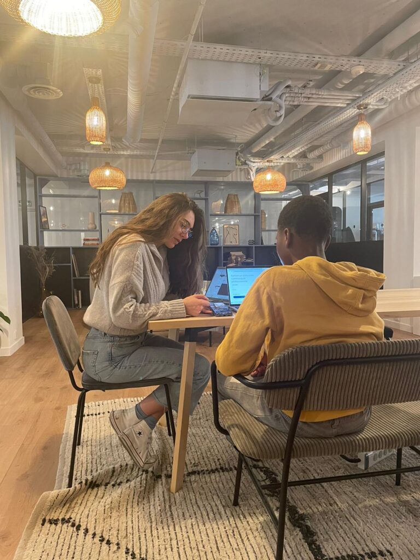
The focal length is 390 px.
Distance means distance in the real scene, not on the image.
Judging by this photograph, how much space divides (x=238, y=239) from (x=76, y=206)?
3353 millimetres

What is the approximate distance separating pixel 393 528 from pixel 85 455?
1.34 meters

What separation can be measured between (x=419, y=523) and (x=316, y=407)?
2.49 feet

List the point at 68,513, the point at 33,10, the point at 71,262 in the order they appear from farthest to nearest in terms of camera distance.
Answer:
the point at 71,262 → the point at 33,10 → the point at 68,513

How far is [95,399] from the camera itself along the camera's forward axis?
8.72ft

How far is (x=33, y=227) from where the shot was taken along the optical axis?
7070mm

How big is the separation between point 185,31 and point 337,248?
4852mm

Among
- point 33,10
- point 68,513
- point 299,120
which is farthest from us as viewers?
point 299,120

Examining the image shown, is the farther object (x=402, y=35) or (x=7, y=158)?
(x=7, y=158)

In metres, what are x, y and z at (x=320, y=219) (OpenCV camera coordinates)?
(0.34, -0.19, 1.21)

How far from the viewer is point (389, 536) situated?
1.30 meters

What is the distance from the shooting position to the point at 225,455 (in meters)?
1.85

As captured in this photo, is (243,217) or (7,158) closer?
(7,158)

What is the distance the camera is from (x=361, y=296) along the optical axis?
1.06 metres

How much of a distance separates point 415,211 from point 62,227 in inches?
245

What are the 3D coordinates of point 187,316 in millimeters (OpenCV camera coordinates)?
(-86, 143, 1506)

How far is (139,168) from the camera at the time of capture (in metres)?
7.75

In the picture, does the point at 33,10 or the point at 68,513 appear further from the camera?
the point at 33,10

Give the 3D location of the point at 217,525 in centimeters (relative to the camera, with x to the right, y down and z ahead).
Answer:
(3, 86, 137)

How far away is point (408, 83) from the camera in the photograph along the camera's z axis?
12.9 ft

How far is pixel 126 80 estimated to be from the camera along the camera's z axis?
442cm

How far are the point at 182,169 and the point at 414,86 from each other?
4673mm

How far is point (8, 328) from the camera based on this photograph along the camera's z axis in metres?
3.97
